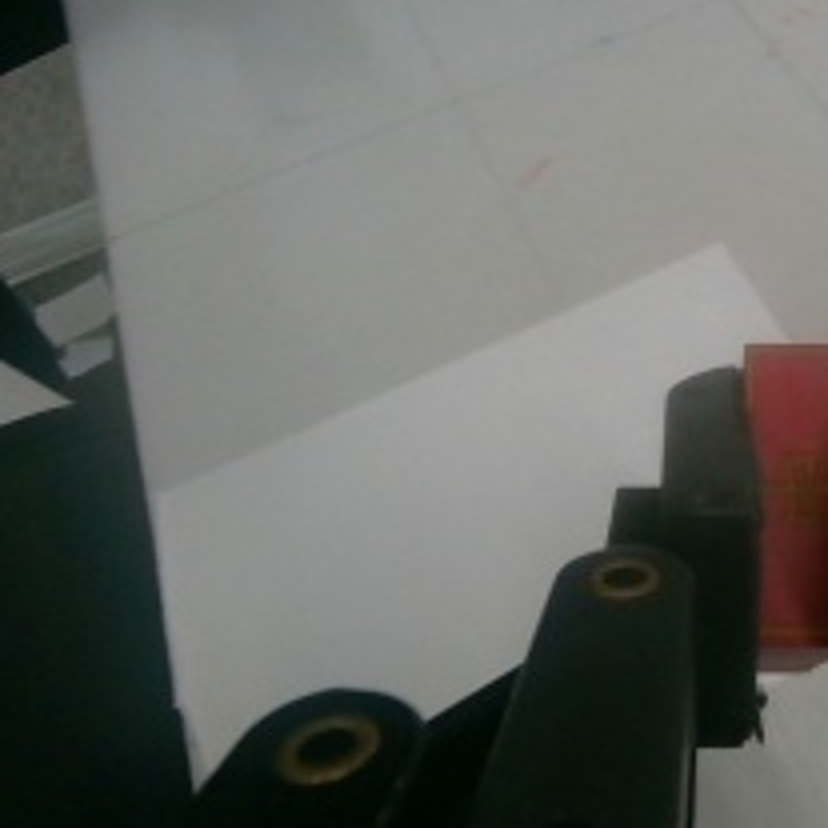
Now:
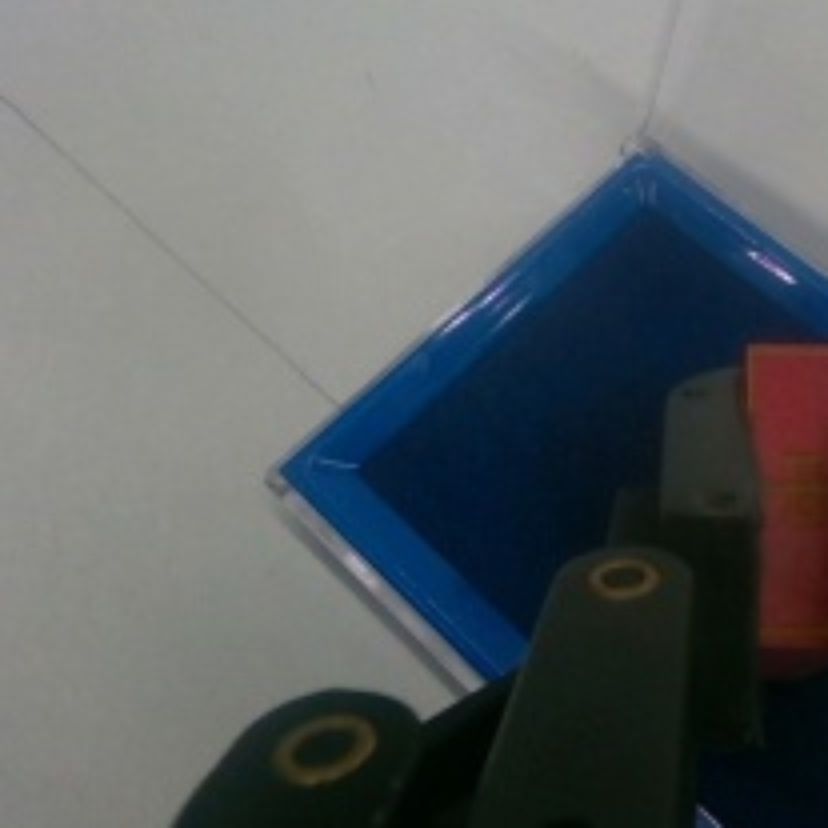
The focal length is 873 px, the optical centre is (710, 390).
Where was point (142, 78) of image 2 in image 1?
out of view
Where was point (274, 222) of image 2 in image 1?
out of view
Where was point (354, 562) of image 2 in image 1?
out of view
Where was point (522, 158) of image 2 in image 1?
out of view
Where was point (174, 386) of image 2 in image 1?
out of view
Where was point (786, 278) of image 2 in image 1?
out of view
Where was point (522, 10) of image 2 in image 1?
out of view
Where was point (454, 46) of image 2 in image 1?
out of view
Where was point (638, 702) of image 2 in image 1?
on the gripper
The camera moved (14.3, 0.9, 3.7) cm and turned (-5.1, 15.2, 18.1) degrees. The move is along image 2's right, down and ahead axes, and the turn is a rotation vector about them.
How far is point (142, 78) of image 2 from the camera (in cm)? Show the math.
Match in image 1: out of view, so can't triangulate
Estimated depth ≈ 18.3 cm
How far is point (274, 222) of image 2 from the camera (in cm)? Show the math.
Match in image 1: out of view, so can't triangulate
Estimated depth ≈ 16.9 cm
